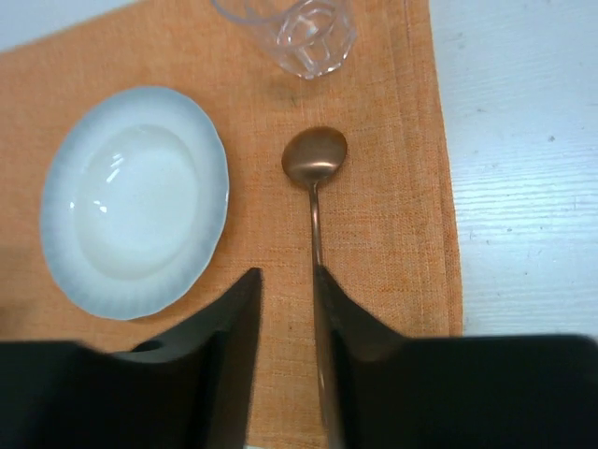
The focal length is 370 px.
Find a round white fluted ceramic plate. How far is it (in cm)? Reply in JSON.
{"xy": [135, 200], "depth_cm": 31.4}
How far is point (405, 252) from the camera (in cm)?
24.2
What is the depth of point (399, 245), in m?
0.244
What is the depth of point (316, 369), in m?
0.252
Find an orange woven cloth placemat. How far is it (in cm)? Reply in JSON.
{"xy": [389, 231], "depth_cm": 24.8}
